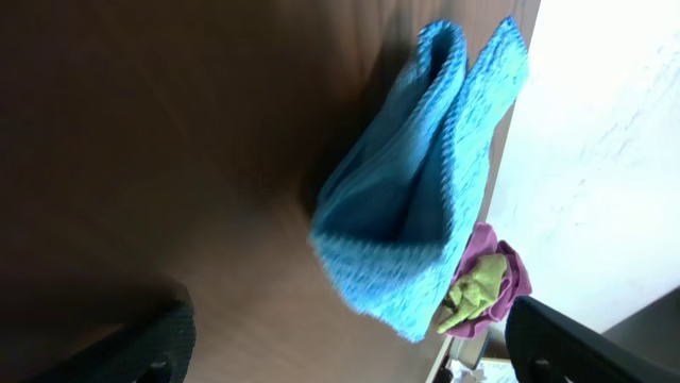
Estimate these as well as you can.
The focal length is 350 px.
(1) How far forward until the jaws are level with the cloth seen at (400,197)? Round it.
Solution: That'd be 4cm.
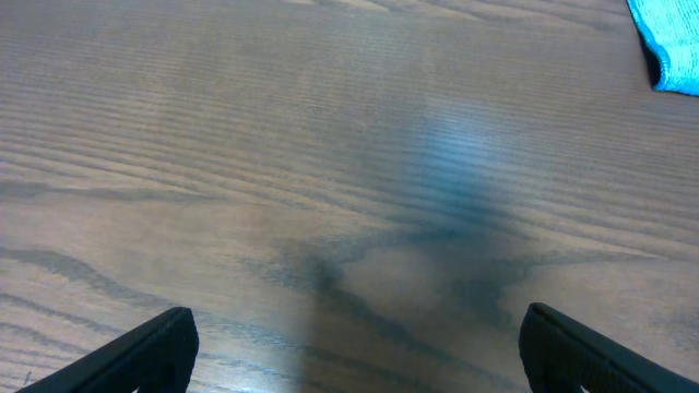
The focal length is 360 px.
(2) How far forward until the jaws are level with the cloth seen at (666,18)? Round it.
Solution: That'd be 23cm.
